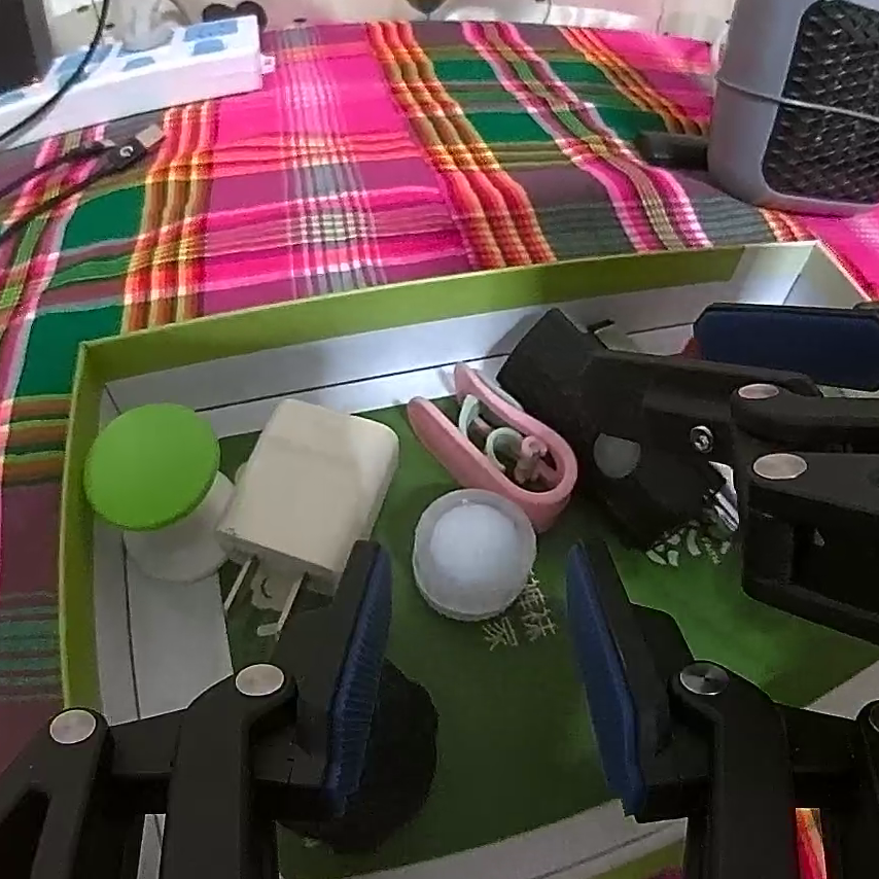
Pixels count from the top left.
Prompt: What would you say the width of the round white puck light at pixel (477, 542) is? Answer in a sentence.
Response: I'd put it at 27 millimetres.

